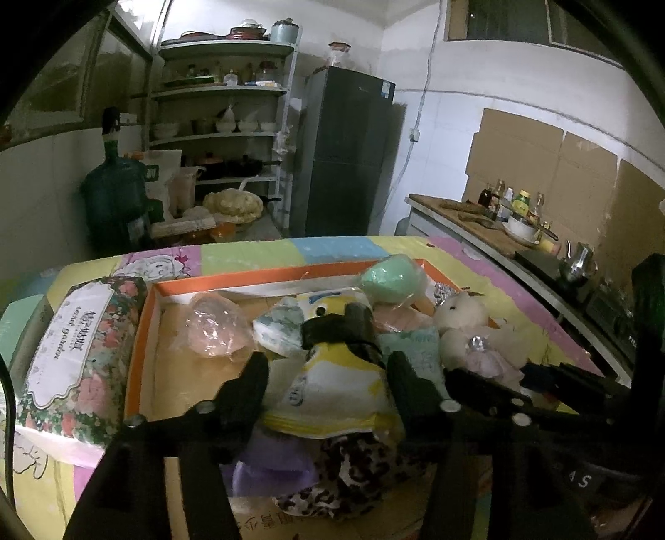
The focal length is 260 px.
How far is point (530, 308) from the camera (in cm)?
29.8
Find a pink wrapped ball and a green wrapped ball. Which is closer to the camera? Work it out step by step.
Pink wrapped ball: at (212, 328), depth ≈ 15.2 cm
Green wrapped ball: at (391, 278), depth ≈ 20.3 cm
Depths: 15.2 < 20.3
Closer to the camera: pink wrapped ball
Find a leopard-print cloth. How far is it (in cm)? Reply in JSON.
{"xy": [345, 478], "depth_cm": 9.7}
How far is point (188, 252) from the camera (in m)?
0.293
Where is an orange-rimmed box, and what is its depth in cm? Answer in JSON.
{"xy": [143, 353], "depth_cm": 13.6}
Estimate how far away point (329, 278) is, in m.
0.249
